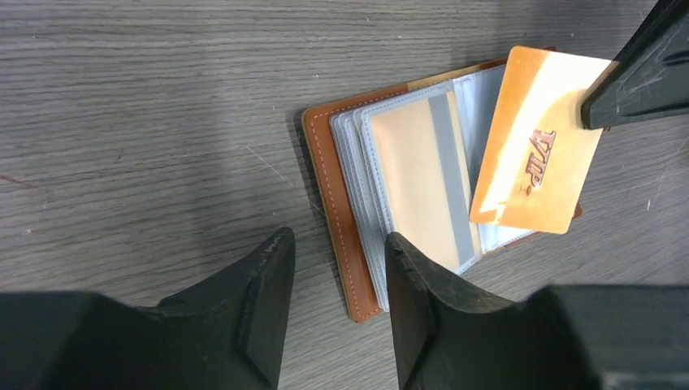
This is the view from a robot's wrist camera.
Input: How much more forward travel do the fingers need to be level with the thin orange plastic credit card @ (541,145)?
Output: About 4.5 centimeters.
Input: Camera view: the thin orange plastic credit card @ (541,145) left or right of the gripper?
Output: Right.
